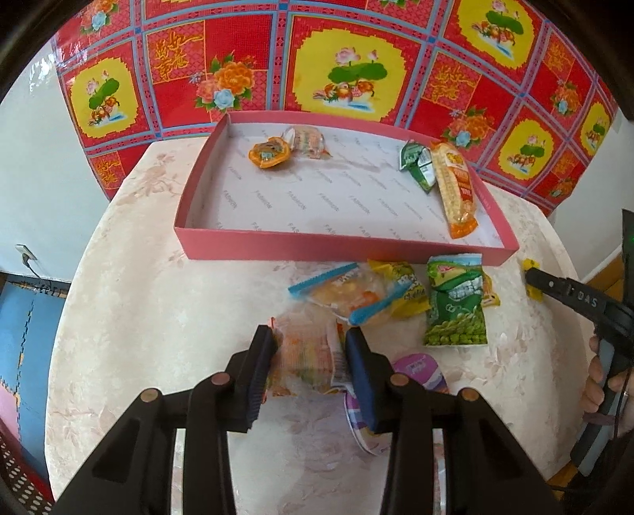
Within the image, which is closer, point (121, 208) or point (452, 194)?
point (121, 208)

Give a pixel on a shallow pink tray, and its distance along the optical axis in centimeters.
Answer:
(317, 254), 15.1 centimeters

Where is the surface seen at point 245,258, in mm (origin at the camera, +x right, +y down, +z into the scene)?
(-40, -8, 152)

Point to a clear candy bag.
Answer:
[307, 357]

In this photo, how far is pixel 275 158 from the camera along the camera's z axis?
0.630 ft

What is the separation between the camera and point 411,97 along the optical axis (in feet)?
0.654

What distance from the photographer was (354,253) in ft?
0.493

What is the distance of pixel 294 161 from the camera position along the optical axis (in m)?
0.215

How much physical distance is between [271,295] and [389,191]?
149 millimetres

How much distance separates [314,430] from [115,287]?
15.6 cm

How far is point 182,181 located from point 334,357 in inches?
7.63

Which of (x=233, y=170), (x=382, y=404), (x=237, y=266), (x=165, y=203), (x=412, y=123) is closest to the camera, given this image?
(x=382, y=404)

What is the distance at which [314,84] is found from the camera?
0.196m

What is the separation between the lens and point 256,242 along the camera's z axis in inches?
5.38

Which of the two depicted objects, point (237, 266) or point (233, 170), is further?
point (233, 170)

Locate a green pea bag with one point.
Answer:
(455, 305)

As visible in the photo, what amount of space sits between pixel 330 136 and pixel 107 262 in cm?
25.2

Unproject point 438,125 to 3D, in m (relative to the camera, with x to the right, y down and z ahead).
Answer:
(0.160, -0.176, 0.226)

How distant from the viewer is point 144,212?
0.543ft

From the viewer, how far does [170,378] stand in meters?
0.111
